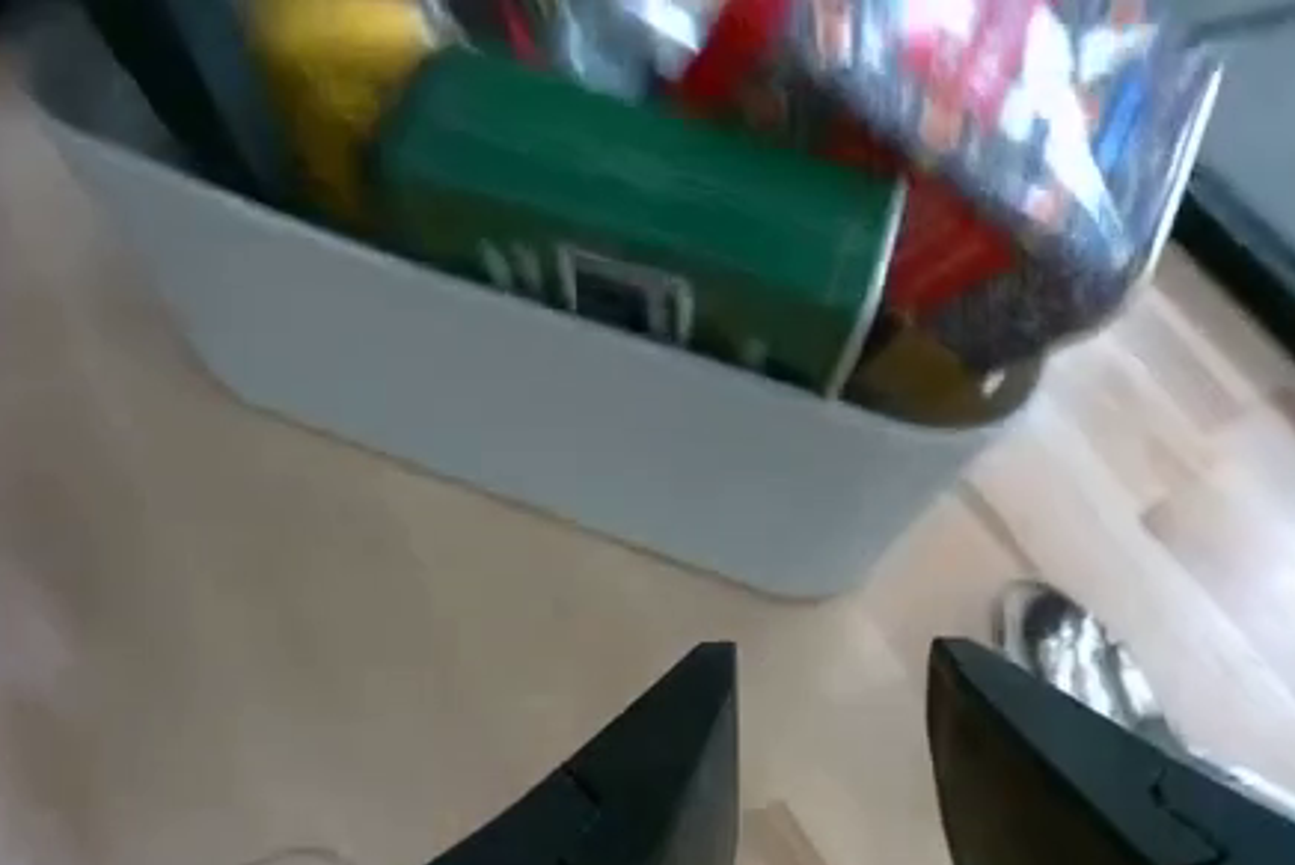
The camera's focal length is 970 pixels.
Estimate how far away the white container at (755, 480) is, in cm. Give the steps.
Physical span: about 16.2 cm
Opposite edges: (78, 177), (898, 534)
Span in pixels = sqrt((898 - 78)^2 + (534 - 177)^2) = 894 px
Distance = focal length * physical span / span in pixels = 970 * 16.2 / 894 = 17.6 cm
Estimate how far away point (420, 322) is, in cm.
17.5
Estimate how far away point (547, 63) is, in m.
0.150
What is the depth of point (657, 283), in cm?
15.0
